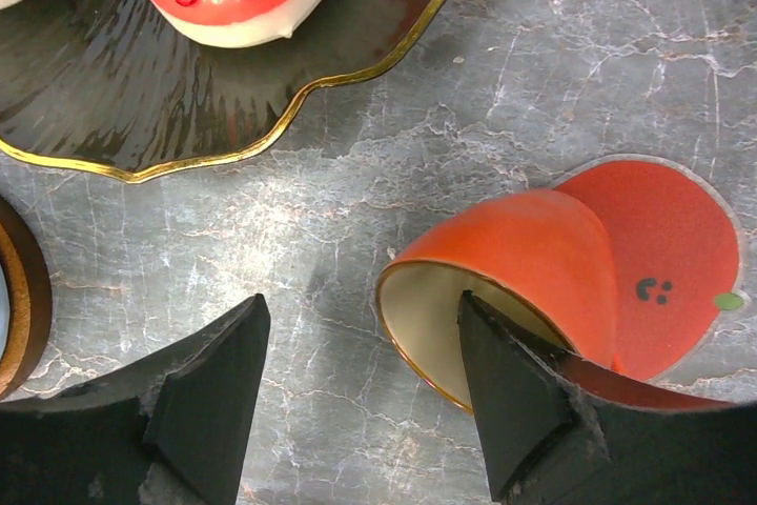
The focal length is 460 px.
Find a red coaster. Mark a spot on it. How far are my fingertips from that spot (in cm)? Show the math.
Where the fingertips would meet: at (362, 305), depth: about 15.0 cm
Red coaster: at (666, 215), depth: about 16.1 cm
Ahead = object depth - fingertip depth = 16.1 - 15.0 = 1.1 cm
Right of the fingertips: about 10.8 cm
Down from the fingertips: about -3.1 cm
Total distance = sqrt(ahead^2 + right^2 + down^2) = sqrt(1.1^2 + 10.8^2 + (-3.1)^2) = 11.3 cm
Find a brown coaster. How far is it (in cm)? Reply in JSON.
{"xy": [3, 225], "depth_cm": 18.0}
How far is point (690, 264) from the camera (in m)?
0.162
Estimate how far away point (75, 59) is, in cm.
16.0
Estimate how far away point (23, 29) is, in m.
0.158
